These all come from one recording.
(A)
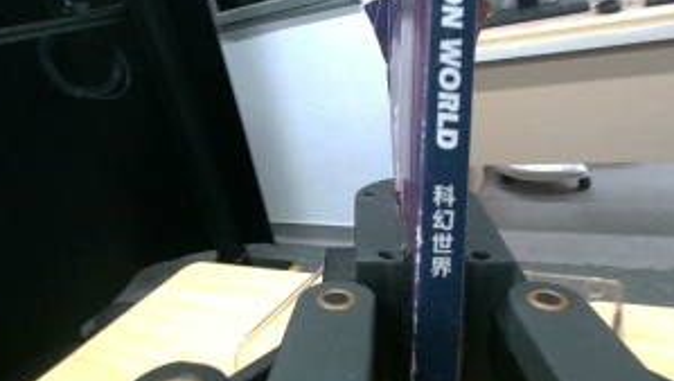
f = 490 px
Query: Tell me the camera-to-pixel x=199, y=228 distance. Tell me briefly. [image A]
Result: It's roughly 2.02m from the lens.
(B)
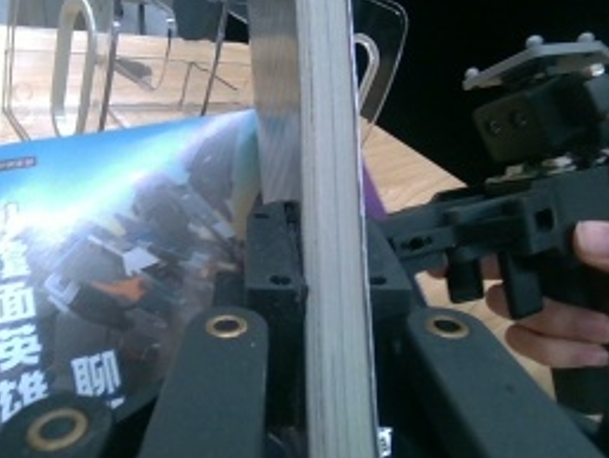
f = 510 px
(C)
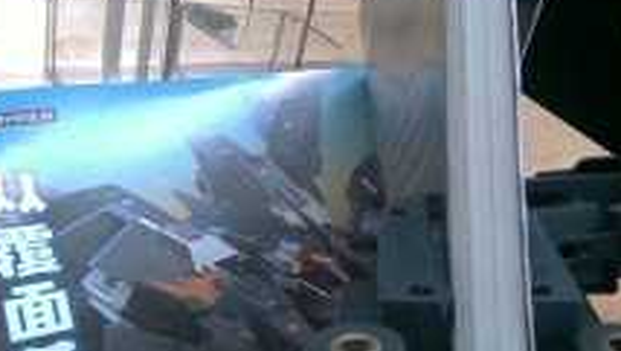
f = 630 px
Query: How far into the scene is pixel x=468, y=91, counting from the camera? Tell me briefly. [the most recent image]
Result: The camera is 0.08m from pixel x=468, y=91.
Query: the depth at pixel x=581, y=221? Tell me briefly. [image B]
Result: Roughly 0.22m.
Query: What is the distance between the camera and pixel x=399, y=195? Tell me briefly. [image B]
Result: It's 0.48m away.
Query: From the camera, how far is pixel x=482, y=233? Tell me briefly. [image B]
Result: Maybe 0.21m.
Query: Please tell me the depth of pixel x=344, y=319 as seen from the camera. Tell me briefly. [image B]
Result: Pixel x=344, y=319 sits about 0.07m away.
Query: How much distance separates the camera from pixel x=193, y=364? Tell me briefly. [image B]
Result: Close to 0.06m.
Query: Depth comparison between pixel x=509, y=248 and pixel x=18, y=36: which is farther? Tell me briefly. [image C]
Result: Pixel x=18, y=36 is the farther one.
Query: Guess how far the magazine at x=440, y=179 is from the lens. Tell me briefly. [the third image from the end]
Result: Roughly 0.07m.
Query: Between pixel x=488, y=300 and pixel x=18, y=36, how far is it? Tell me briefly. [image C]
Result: Around 0.40m.
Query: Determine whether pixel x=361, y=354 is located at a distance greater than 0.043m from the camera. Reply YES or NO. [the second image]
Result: YES.
